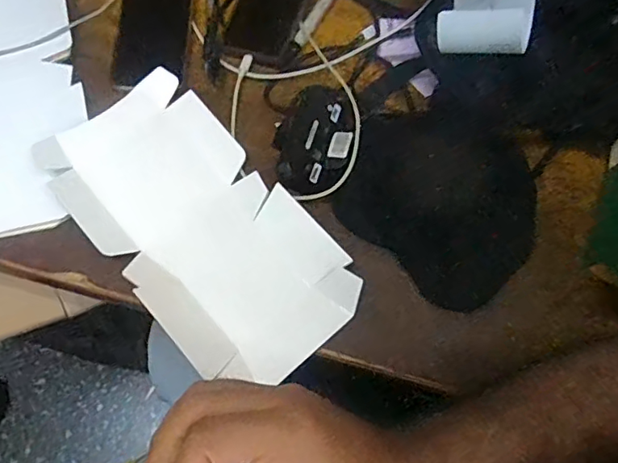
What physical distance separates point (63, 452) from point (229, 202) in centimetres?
92.0

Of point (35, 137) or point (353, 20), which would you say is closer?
point (35, 137)

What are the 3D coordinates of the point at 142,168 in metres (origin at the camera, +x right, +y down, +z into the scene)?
(-0.168, -0.063, 0.536)

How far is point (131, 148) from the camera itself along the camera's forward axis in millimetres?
539

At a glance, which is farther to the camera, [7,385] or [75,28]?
[7,385]

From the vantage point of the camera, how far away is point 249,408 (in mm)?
264

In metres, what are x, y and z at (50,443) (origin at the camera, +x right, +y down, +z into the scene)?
(-0.561, 0.460, 1.156)

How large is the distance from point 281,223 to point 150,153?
154 mm

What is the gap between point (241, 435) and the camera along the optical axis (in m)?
0.26

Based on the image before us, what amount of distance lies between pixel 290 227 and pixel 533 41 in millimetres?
317

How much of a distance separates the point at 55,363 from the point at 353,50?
99.8cm

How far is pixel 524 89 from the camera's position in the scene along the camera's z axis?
57.0cm

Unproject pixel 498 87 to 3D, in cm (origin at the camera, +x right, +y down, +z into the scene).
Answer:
(20.4, -15.5, 57.4)

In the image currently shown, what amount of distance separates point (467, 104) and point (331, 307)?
0.27 m

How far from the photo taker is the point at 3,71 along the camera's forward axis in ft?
1.83

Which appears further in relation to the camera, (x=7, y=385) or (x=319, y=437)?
(x=7, y=385)

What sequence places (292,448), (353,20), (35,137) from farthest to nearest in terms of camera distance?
(353,20), (35,137), (292,448)

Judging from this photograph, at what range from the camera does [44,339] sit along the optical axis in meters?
1.21

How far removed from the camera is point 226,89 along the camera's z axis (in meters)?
0.58

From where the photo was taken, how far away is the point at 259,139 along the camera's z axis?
558 mm

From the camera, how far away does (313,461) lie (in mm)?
258

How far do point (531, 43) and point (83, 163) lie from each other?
1.539 ft

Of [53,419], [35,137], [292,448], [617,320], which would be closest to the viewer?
[292,448]
